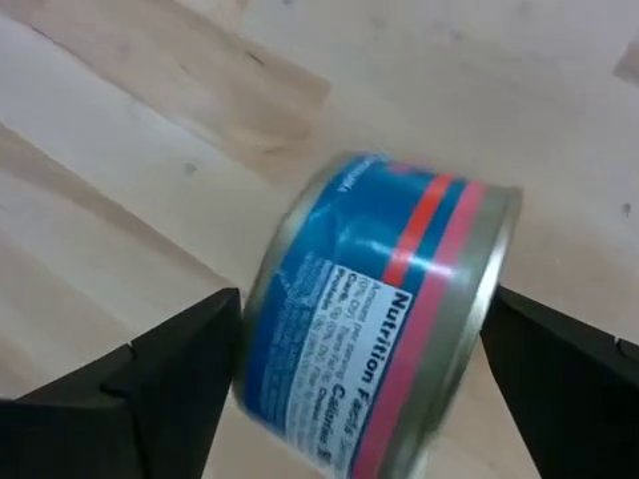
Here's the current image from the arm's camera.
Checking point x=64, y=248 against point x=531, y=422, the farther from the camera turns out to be point x=64, y=248.
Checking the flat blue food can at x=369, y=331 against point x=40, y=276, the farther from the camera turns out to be point x=40, y=276.
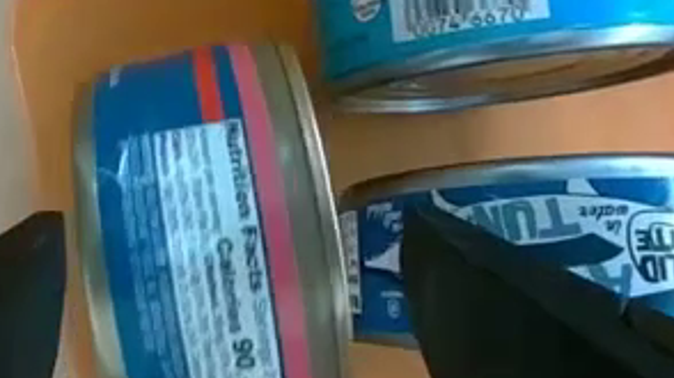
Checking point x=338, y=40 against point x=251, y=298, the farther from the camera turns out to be point x=338, y=40.
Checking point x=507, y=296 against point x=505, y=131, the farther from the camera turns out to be point x=505, y=131.
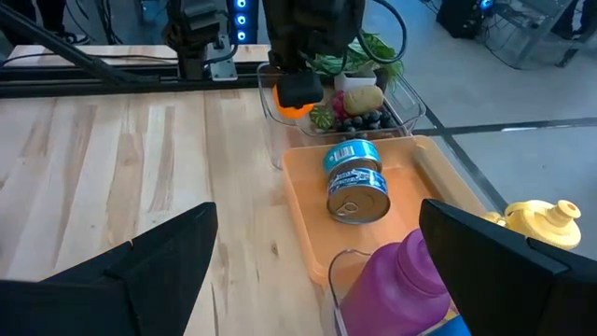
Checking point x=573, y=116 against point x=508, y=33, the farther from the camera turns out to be point x=508, y=33.
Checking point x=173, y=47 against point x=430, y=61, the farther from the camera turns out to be point x=430, y=61.
